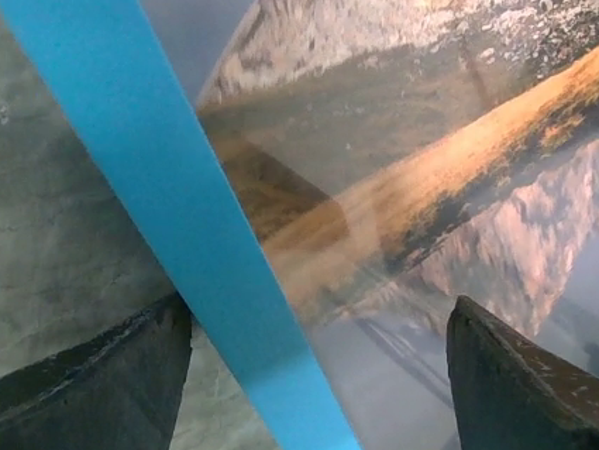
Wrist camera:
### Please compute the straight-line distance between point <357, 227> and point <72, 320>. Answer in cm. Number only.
7.6

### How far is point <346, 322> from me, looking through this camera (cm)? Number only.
18.2

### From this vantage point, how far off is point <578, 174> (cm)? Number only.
20.9

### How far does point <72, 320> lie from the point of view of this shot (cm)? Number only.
14.2

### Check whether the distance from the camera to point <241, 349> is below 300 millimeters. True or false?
True

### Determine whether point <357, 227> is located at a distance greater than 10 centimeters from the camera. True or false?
True

